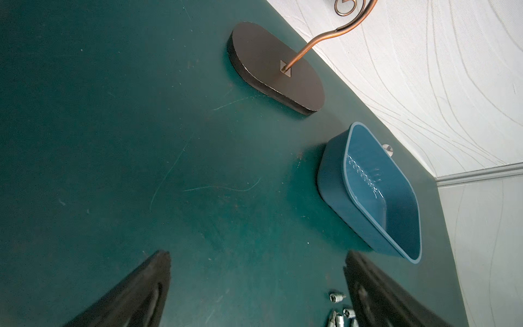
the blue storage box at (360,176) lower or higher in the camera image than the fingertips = higher
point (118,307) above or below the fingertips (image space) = below
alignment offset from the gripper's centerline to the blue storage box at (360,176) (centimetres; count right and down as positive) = (22.0, 12.3)
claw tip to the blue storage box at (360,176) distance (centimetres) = 37.4
